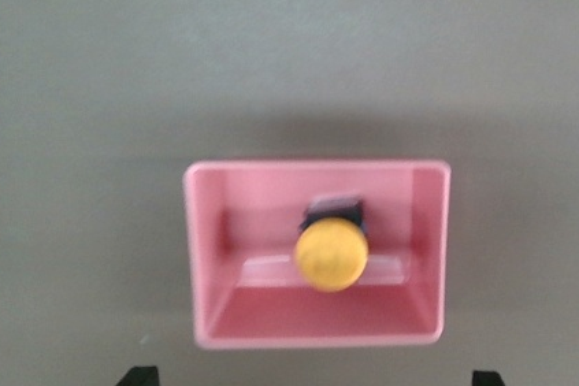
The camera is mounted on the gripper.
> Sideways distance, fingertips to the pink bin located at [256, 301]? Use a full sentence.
The lateral shift required before the jaws line up with the pink bin located at [256, 301] is 53 millimetres to the left.
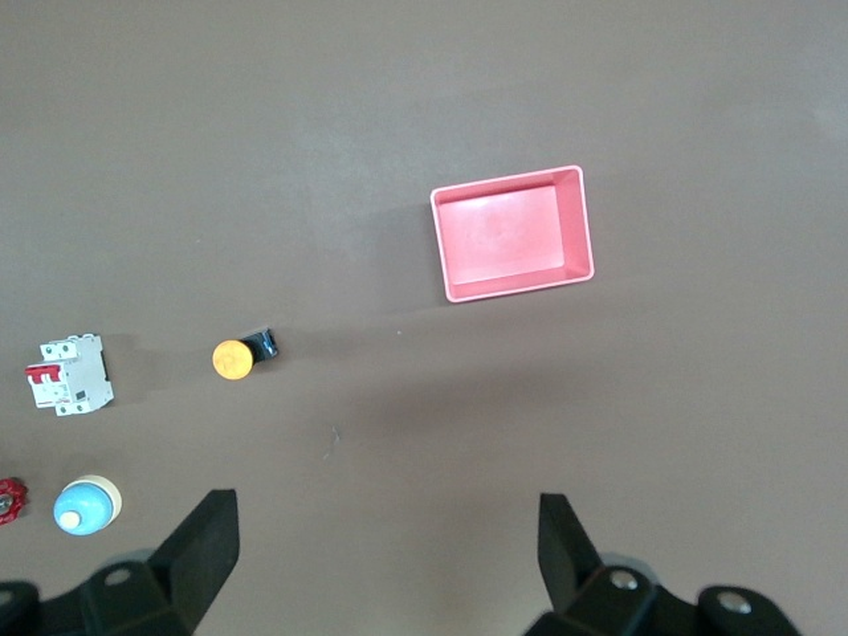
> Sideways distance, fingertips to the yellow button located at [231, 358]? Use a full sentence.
The lateral shift required before the jaws line up with the yellow button located at [231, 358] is 174 millimetres to the left.
